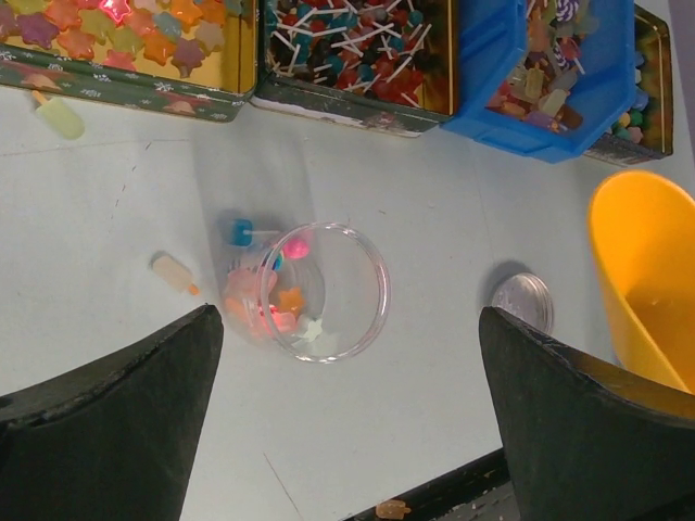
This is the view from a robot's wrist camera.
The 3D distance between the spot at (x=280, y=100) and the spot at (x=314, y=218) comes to 3.7 inches.
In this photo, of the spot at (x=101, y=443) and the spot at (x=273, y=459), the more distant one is the spot at (x=273, y=459).
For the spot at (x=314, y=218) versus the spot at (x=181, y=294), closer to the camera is the spot at (x=181, y=294).
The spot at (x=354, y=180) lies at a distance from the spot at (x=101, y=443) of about 13.4 inches.
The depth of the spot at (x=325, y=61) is 15.0 inches.
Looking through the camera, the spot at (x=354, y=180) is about 15.8 inches away.
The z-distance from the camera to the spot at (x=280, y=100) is 14.0 inches.
